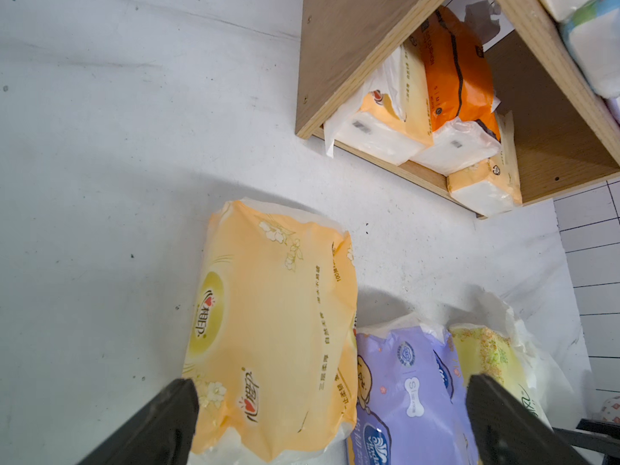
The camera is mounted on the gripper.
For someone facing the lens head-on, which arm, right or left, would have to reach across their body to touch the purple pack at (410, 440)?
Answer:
Right.
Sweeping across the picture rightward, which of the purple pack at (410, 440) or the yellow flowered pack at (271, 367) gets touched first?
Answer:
The yellow flowered pack.
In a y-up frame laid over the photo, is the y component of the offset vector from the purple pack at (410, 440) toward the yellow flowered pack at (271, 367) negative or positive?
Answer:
Positive.
